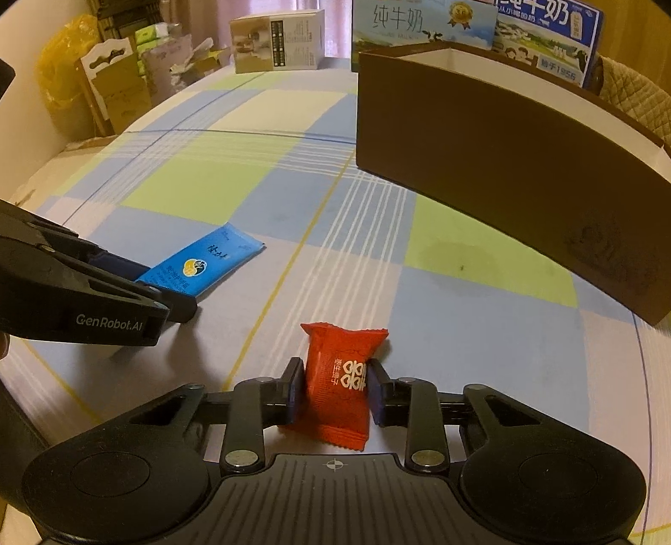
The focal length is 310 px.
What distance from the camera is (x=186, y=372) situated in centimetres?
16.7

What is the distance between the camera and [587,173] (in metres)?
0.165

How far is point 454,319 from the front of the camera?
0.631ft

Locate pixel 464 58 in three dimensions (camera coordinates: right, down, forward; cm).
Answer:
(18.1, -30.4, 34.8)

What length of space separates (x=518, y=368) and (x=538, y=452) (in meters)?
0.138

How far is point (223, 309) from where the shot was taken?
0.196 meters

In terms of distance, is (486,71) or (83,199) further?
(486,71)

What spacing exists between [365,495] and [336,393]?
0.081 meters

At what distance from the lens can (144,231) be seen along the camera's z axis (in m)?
0.250

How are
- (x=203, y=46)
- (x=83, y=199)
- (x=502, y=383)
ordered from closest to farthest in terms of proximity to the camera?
(x=502, y=383) → (x=83, y=199) → (x=203, y=46)

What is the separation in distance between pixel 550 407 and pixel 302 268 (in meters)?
0.188

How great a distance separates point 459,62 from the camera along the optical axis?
0.358 metres

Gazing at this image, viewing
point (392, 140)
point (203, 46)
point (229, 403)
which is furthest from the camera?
point (203, 46)

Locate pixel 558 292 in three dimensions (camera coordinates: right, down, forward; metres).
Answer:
(0.175, 0.013, 0.205)

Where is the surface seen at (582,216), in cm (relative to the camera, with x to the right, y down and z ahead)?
(18.7, -4.6, 18.6)

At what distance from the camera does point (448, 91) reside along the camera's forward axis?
0.648ft

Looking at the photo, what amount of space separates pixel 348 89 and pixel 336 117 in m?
0.133

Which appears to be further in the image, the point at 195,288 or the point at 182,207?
the point at 182,207

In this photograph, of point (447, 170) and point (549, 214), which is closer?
point (549, 214)

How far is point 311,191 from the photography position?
0.918ft

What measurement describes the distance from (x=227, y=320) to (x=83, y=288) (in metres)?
0.114

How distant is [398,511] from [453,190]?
25.6 centimetres

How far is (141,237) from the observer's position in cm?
24.5
